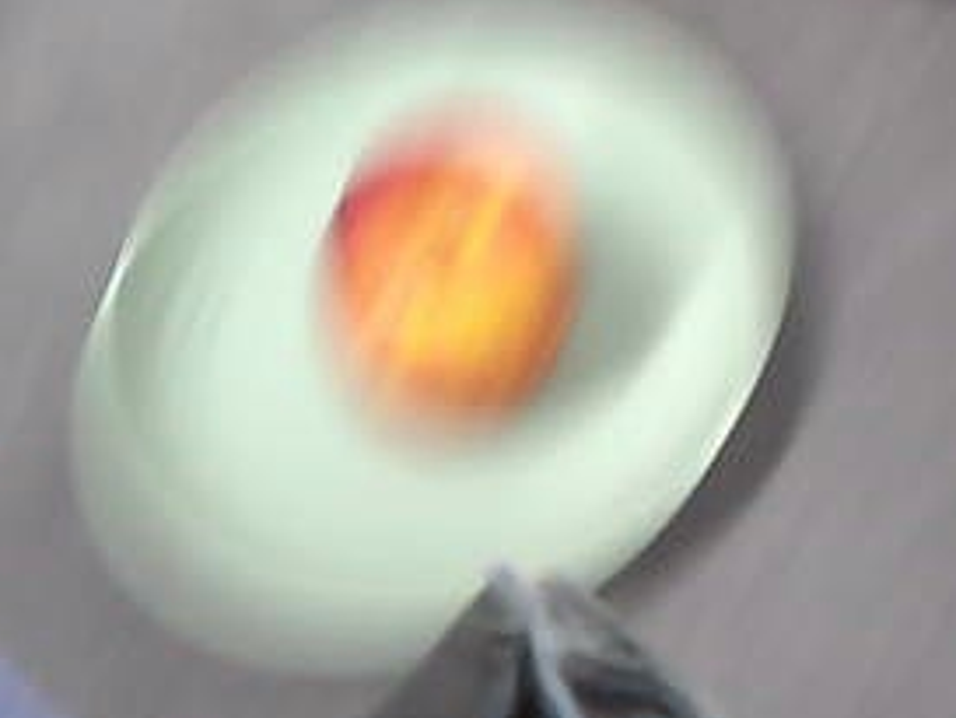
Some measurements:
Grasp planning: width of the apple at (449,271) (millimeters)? 66 mm
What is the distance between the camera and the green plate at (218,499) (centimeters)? 45.2 cm
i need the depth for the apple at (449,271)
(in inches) 15.8 in
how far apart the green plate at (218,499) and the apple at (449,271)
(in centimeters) 10.7 cm
